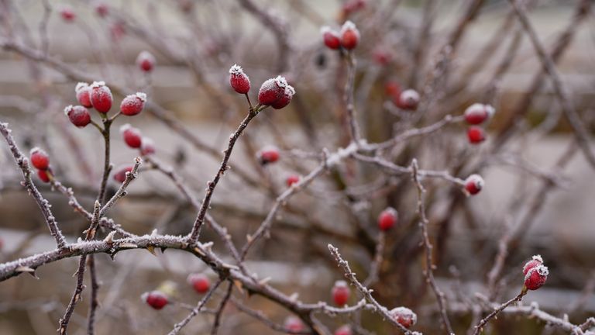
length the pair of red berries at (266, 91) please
Around 36 mm, longest side.
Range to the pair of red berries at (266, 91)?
That's 471 mm.
